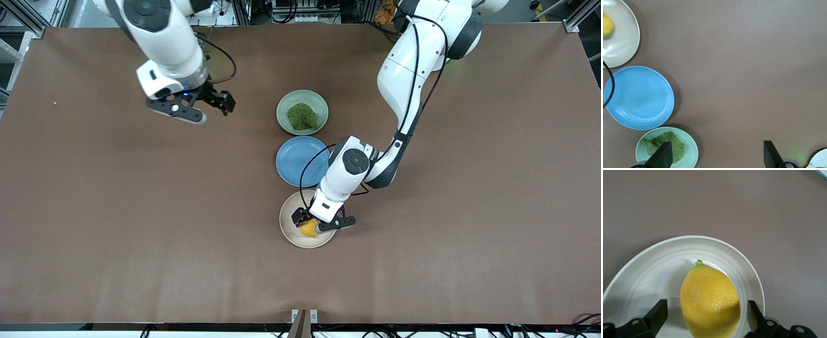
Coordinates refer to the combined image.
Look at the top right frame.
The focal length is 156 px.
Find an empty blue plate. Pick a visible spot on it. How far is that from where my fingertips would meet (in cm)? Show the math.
Where the fingertips would meet: pixel (718, 143), depth ≈ 16.4 cm
Empty blue plate: pixel (639, 98), depth ≈ 47.5 cm
Forward = object depth - fingertip depth = 47.5 - 16.4 = 31.1 cm
Right of the fingertips ≈ -26.3 cm
Down from the fingertips ≈ -2.4 cm
Straight-line distance = √(forward² + right² + down²) = √(31.1² + (-26.3)² + (-2.4)²) = 40.8 cm
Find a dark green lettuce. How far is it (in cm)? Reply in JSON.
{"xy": [678, 148], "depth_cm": 51.5}
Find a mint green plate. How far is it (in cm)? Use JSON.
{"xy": [689, 158], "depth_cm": 53.2}
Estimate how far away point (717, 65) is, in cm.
48.3
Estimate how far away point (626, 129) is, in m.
0.500
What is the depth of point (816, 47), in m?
0.497
